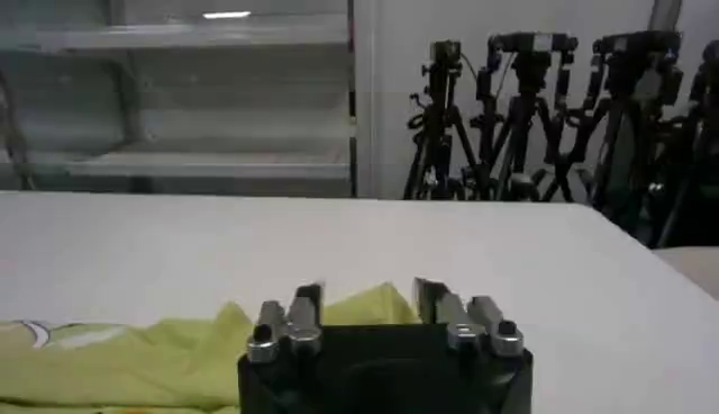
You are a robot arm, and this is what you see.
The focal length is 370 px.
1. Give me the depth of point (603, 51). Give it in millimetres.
1129
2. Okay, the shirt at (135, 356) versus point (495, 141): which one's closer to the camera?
shirt at (135, 356)
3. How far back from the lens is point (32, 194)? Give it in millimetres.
668
